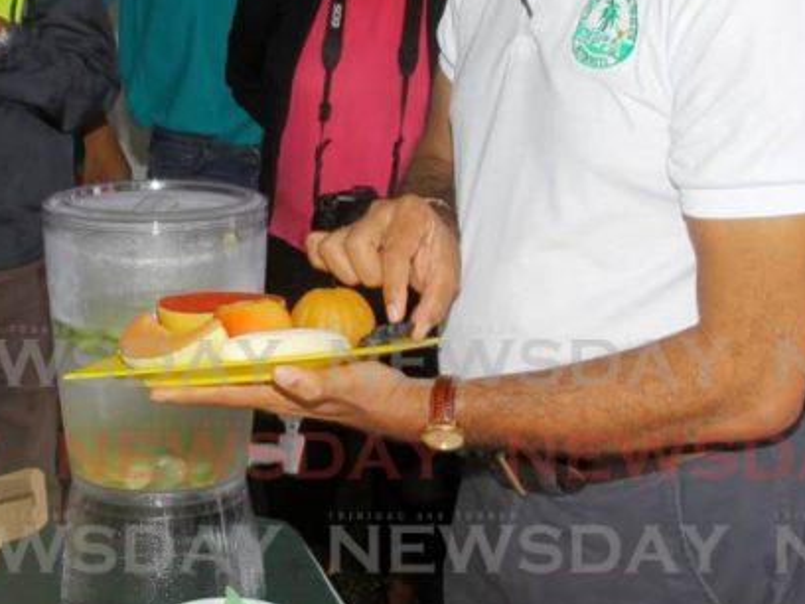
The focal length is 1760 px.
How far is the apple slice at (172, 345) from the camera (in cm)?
191.5
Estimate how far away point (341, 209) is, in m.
2.705
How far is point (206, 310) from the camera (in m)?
1.996
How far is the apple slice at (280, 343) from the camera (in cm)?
186.1
